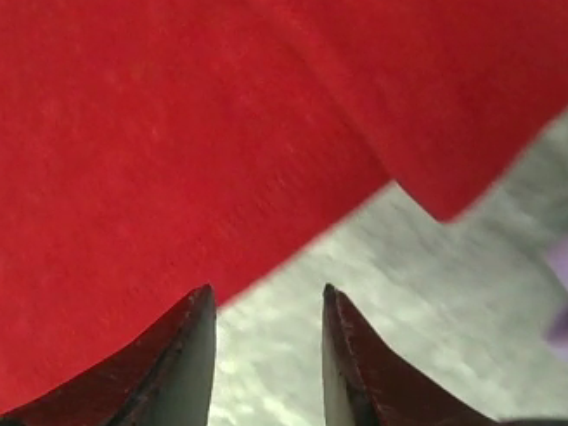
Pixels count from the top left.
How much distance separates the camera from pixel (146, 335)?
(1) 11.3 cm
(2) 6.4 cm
(1)
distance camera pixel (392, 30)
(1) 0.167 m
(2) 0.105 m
(1)
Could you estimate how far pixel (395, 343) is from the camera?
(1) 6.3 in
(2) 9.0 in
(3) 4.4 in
(2)
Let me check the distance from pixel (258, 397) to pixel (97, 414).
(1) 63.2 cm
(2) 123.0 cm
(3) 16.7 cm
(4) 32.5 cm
(3)
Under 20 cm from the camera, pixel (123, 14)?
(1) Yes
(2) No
(1)
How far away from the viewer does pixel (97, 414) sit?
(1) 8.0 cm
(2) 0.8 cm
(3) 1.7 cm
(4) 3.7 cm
(1)
